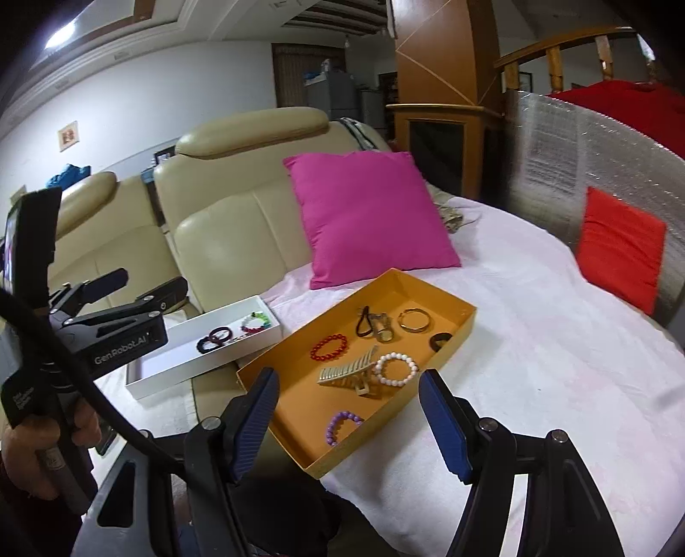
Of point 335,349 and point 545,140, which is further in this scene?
point 545,140

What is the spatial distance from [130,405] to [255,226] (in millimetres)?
498

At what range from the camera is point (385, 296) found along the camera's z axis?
21.45 inches

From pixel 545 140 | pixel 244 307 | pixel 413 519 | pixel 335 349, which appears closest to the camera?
pixel 413 519

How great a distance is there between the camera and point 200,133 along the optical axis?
0.557m

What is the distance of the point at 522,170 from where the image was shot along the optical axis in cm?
84.2

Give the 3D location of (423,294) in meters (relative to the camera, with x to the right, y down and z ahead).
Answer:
(0.148, -0.015, 0.495)

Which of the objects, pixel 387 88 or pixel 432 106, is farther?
pixel 387 88

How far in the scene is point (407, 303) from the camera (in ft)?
1.722

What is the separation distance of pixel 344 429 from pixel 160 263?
66.2 centimetres

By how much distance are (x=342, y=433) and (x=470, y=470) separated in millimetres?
309

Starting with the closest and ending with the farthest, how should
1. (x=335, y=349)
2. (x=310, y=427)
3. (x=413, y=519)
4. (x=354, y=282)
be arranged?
(x=413, y=519) < (x=310, y=427) < (x=335, y=349) < (x=354, y=282)

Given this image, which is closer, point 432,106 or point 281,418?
point 281,418

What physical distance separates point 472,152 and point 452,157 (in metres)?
0.103

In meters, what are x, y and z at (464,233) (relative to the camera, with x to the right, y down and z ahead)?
(0.351, -0.204, 0.713)

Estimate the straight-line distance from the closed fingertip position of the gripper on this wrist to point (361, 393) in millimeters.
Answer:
267

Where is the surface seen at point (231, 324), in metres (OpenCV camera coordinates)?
(-0.253, 0.050, 0.540)

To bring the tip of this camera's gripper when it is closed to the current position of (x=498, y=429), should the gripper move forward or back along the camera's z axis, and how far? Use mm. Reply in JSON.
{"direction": "back", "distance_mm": 59}

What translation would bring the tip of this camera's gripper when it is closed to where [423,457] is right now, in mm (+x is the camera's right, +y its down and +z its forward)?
(99, 164, 160)

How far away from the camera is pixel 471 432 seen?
7.3cm

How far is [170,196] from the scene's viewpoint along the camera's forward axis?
0.574m

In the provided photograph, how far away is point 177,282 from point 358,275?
462mm

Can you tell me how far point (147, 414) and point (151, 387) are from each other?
0.178ft

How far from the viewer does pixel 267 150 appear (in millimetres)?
681

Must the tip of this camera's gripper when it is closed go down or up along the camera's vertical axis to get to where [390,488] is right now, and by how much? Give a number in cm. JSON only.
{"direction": "down", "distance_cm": 19.6}

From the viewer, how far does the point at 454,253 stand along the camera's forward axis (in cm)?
65.0

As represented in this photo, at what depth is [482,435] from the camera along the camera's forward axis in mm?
70
